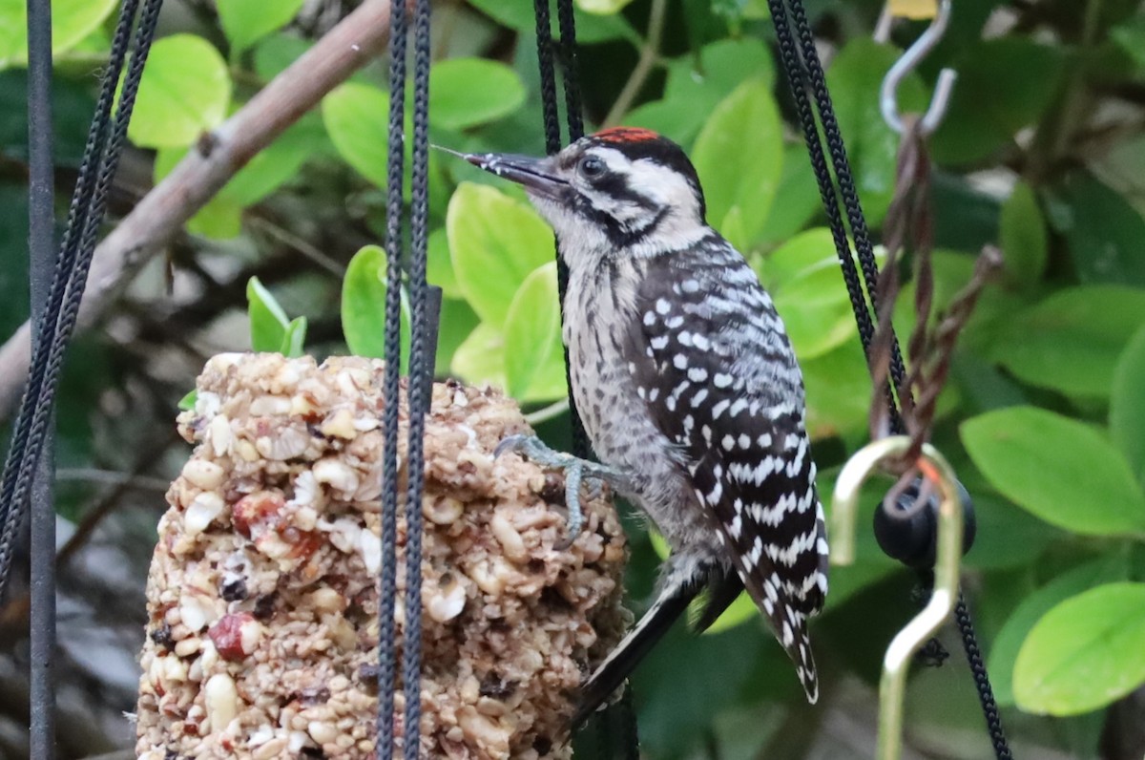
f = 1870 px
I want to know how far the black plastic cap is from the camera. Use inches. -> 13.5 inches.
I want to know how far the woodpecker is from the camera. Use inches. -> 17.4 inches.
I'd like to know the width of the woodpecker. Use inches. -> 2.8 inches.
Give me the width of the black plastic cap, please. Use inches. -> 0.7 inches.
